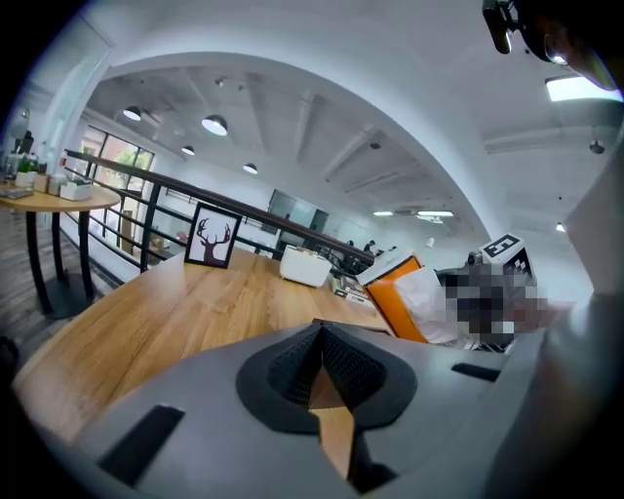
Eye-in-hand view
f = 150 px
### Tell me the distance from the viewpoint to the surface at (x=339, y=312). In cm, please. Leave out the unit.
53.3

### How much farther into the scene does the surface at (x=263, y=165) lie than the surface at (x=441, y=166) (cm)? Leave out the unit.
367.9

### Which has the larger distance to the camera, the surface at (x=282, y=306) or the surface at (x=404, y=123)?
surface at (x=404, y=123)

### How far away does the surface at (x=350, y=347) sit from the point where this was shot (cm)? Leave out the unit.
7.4

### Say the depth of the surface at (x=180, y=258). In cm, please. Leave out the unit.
39.1

